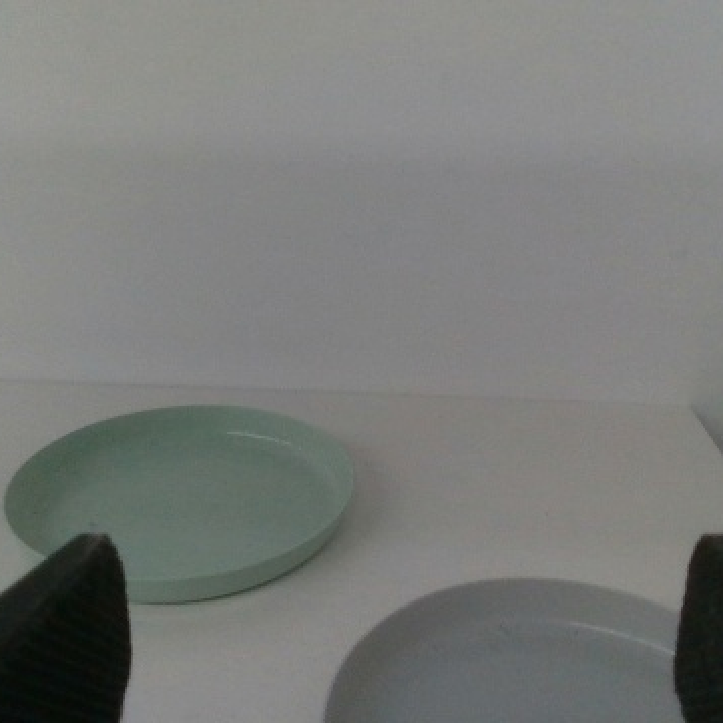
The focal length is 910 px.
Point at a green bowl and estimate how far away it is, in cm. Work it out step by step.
Location: (185, 499)
Edges: (8, 526), (353, 483)
Size in pixels = √((353 - 8)² + (526 - 483)²) = 348 px
True size ≈ 18.6 cm
Depth = focal length × true size / size in pixels = 910 × 18.6 / 348 = 48.6 cm
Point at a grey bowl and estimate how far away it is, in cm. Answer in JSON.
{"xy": [519, 653], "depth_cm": 40.9}
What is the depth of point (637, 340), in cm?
65.8
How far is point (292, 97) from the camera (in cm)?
60.0
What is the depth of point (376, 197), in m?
0.624
